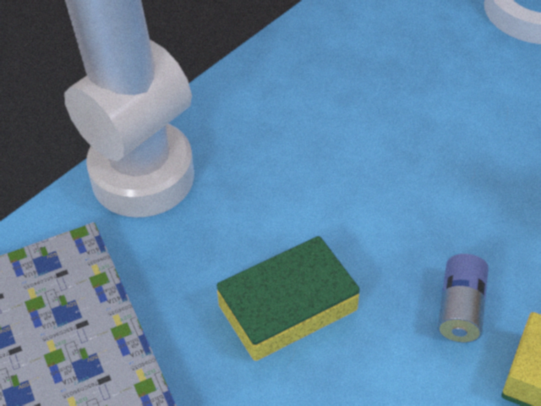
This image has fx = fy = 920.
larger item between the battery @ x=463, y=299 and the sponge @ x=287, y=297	The sponge.
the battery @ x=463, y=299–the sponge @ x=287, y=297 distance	13 centimeters.
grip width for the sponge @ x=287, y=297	7 centimeters.
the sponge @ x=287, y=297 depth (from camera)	70 centimeters.
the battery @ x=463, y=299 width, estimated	3 centimeters.
